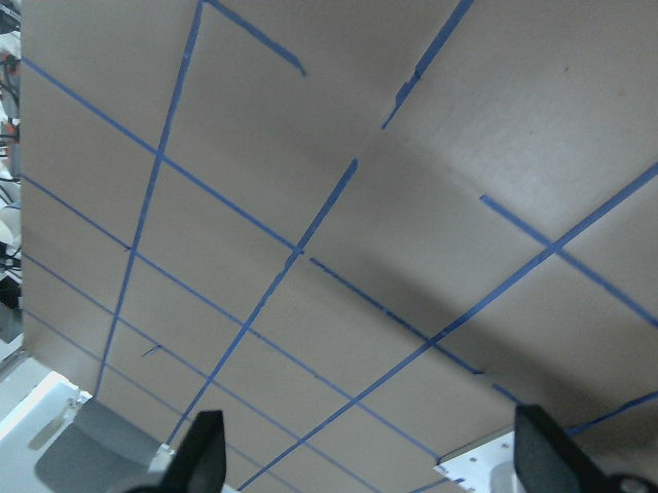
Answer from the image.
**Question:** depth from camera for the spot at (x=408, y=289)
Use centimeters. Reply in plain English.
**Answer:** The estimated depth of the spot at (x=408, y=289) from the camera is 66 cm.

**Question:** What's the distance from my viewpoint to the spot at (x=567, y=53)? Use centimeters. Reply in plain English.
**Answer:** Measured from the camera, the spot at (x=567, y=53) is 43 cm away.

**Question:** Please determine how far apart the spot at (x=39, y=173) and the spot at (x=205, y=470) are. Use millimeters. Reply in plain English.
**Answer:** From the spot at (x=39, y=173) to the spot at (x=205, y=470) it is 853 mm.

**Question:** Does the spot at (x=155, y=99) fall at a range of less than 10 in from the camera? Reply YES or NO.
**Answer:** NO

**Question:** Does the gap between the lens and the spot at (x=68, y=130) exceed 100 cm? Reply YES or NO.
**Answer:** NO

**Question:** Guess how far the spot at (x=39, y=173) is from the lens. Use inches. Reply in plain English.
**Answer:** From the viewpoint of this photo, the spot at (x=39, y=173) is 32 in away.

